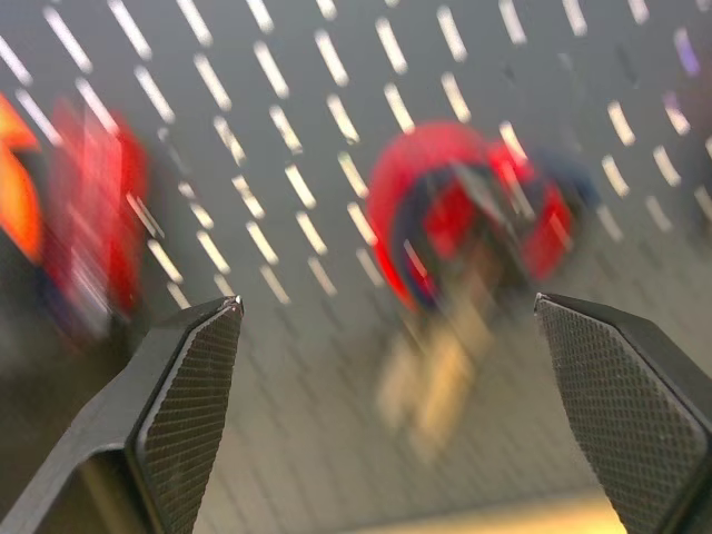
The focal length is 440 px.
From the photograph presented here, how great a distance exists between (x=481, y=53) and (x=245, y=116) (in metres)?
0.092

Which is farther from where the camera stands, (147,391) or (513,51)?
(513,51)

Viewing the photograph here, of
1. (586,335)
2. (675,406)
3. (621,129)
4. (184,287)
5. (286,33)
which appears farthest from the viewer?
(184,287)

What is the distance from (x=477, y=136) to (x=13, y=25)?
0.175m

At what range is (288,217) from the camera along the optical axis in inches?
7.41

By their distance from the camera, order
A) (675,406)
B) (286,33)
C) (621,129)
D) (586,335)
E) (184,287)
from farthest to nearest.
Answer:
(184,287) → (621,129) → (286,33) → (586,335) → (675,406)

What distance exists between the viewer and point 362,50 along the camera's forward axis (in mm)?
160

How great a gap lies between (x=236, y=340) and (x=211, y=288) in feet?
0.363

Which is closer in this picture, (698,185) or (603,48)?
(603,48)

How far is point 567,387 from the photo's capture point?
0.303ft

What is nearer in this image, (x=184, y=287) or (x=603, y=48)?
(x=603, y=48)

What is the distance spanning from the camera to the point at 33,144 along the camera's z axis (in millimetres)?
168

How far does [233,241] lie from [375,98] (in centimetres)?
8.6

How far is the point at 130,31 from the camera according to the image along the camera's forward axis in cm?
15.6

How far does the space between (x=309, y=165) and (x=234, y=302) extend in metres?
0.092

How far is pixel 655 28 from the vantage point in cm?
16.1

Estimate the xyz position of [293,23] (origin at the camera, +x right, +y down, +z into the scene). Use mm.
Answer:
(-22, -88, 155)

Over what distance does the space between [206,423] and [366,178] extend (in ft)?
0.408

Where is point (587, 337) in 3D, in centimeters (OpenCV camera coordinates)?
(4.4, 1.3, 8.3)

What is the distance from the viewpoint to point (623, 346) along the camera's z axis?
72mm

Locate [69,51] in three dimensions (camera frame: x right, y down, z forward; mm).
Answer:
(-105, -80, 158)

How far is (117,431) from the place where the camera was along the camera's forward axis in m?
0.057

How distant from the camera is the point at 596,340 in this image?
80 mm
